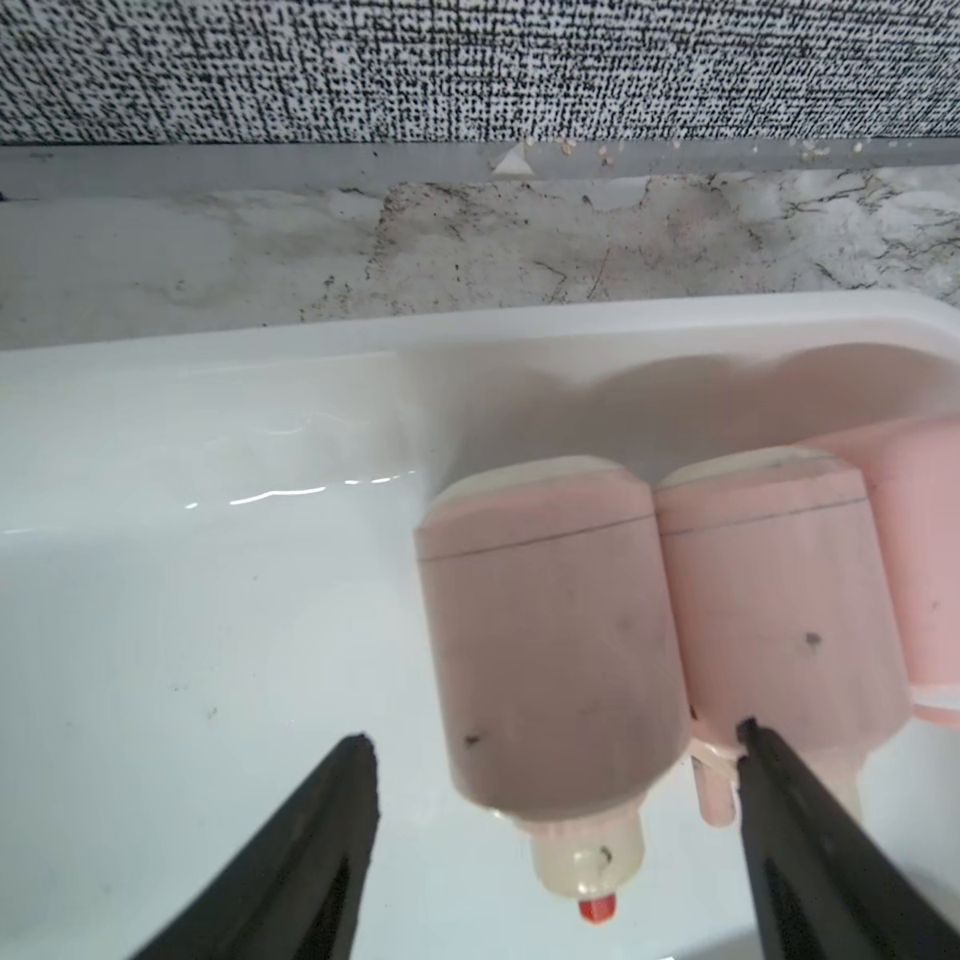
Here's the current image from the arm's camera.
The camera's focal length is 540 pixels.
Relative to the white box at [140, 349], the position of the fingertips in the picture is lower.
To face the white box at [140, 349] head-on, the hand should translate 9 centimeters to the left and 6 centimeters up.
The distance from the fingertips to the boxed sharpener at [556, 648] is 2 centimeters.
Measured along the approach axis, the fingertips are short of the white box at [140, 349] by 5 centimeters.
